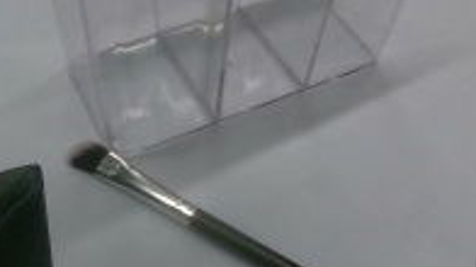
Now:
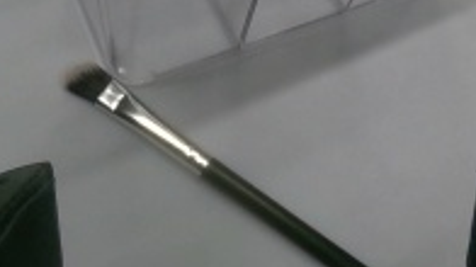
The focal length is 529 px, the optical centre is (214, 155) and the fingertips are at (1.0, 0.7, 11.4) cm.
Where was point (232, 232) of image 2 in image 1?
out of view
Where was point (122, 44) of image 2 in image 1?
[117, 125]
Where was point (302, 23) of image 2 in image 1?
[268, 100]
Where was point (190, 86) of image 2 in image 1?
[177, 156]
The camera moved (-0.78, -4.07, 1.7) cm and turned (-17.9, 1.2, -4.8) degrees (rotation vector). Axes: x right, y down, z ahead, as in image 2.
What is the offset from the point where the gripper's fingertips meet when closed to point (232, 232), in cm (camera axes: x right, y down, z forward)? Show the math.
In image 1: out of view, so can't triangulate
Depth by eye ~ 16.4 cm
Right of the camera = (x - centre x) * depth / focal length = (232 - 214) * 16.4 / 529 = 0.6 cm
Down from the camera = (y - centre y) * depth / focal length = (232 - 155) * 16.4 / 529 = 2.4 cm
From the fingertips = (right, down, depth) - fingertips = (0.6, 2.4, 16.4) - (1.0, 0.7, 11.4) = (-0.4, 1.7, 5.0) cm
Would the fingertips close on that exact spot? no
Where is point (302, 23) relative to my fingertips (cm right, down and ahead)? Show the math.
In image 1: (268, 100)
Lens distortion: small
Without the rotation = (268, 100) rotated by (17.9, -1.2, 4.8) degrees = (273, -73)
Disparity in y = -73 - 23 = -96 px
Pixels from centre = -73 - 155 = -228 px
Depth = (focal length * move down - pixels from centre * move ahead) / disparity = (529 * (-4.07) - (-228) * 1.7) / (-96) = (-2153.03 - (-387.6)) / (-96) = -1765.43 / (-96) = 18.4 cm
Right of the camera = (x - centre x) * depth / focal length = (302 - 214) * 18.4 / 529 = 3.1 cm
Down from the camera = (y - centre y) * depth / focal length = (23 - 155) * 18.4 / 529 = -4.6 cm
From the fingertips = (right, down, depth) - fingertips = (3.1, -4.6, 18.4) - (1.0, 0.7, 11.4) = (2.1, -5.3, 7.0) cm
Would the fingertips close on that exact spot? no
